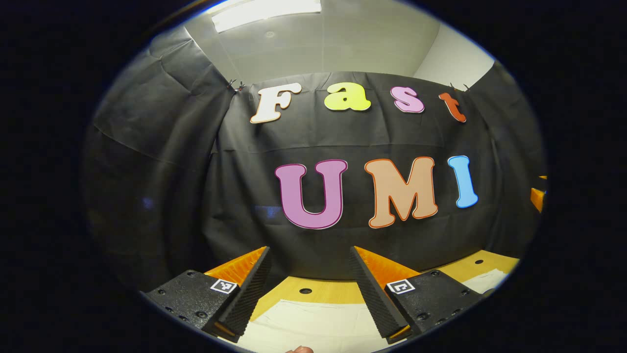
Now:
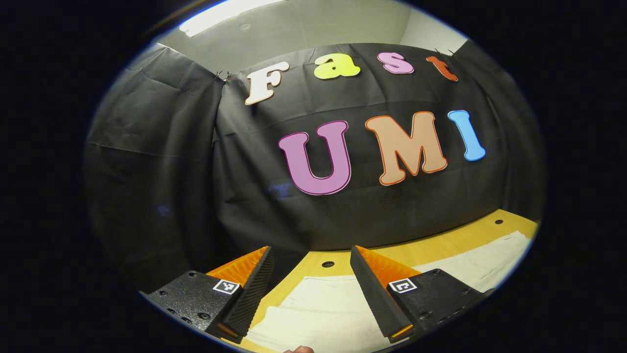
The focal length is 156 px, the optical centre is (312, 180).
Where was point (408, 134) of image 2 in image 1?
[405, 180]
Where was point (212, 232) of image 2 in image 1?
[195, 244]
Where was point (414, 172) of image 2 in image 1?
[404, 218]
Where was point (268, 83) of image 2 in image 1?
[277, 104]
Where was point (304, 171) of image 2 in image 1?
[296, 204]
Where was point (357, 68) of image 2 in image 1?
[368, 103]
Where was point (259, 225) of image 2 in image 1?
[242, 246]
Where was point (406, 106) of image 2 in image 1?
[408, 149]
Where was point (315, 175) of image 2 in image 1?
[306, 209]
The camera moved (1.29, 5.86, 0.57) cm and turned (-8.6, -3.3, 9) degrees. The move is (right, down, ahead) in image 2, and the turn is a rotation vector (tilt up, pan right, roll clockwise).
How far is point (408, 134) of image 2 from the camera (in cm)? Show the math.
Match in image 1: (405, 180)
Lens distortion: too large to triangulate
Depth: about 52.4 cm
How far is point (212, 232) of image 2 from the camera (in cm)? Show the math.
Match in image 1: (195, 244)
Lens distortion: too large to triangulate
Depth: about 67.0 cm
